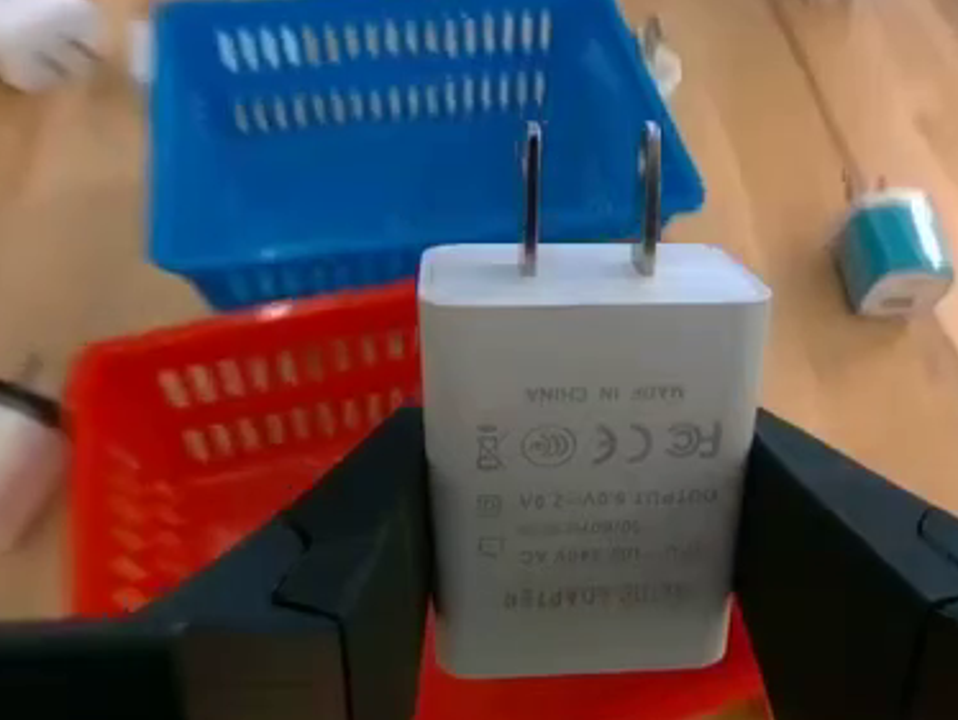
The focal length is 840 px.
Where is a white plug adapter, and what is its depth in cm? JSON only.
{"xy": [587, 344], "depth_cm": 8.5}
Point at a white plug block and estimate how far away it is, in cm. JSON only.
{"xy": [24, 21], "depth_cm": 30.4}
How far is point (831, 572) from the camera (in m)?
0.074
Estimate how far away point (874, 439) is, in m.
0.268
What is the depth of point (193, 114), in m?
0.278
